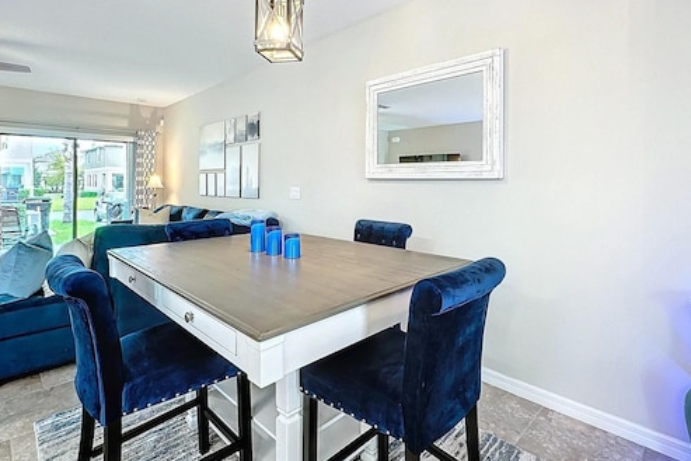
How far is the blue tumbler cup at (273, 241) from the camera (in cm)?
192.6
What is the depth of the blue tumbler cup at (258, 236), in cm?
197.8
